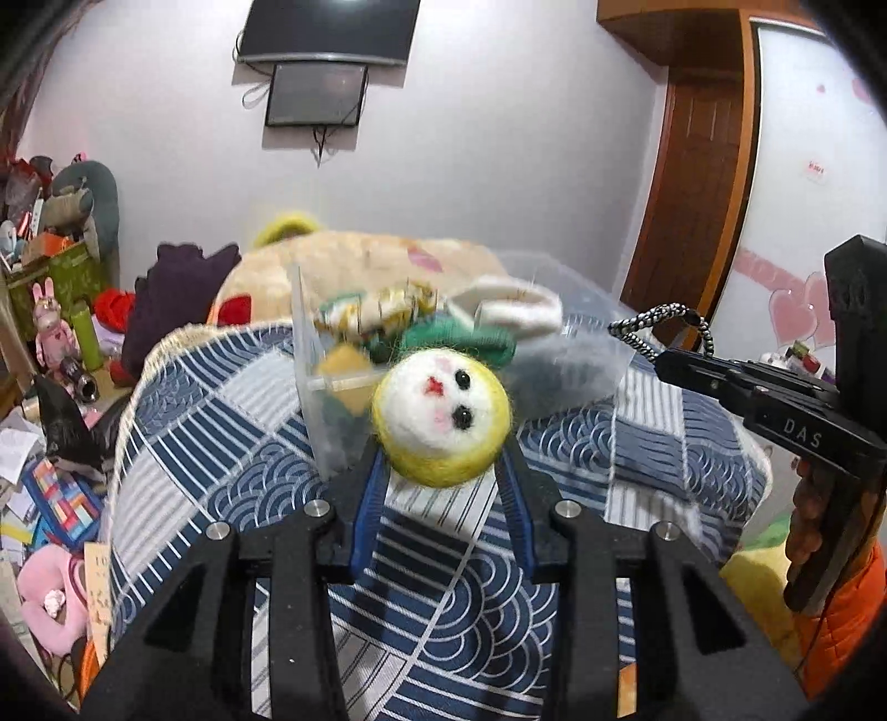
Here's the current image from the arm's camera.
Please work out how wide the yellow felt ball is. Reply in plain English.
Looks like 4cm.
